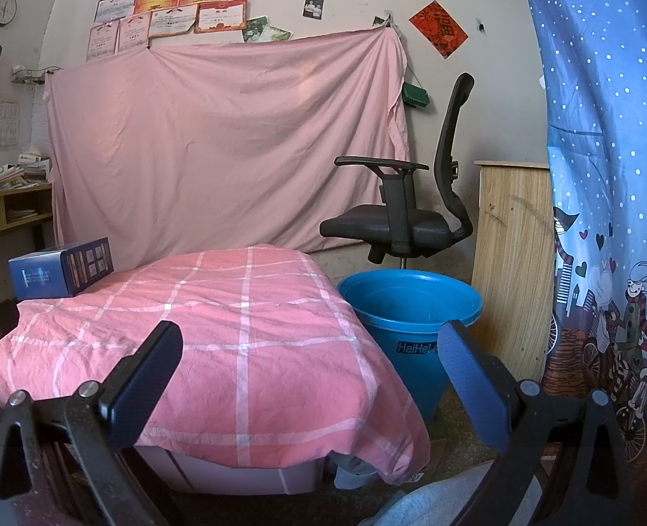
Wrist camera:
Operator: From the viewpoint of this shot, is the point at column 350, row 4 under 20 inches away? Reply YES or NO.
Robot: NO
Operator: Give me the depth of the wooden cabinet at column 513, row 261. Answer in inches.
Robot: roughly 28.5 inches
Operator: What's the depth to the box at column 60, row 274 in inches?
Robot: roughly 12.7 inches
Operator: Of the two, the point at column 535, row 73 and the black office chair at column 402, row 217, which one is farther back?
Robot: the point at column 535, row 73
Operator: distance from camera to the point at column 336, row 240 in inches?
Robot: roughly 58.0 inches
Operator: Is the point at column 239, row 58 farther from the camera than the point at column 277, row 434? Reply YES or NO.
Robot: YES
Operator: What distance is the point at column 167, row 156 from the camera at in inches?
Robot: roughly 46.8 inches
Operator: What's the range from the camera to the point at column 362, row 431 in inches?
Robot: roughly 7.7 inches
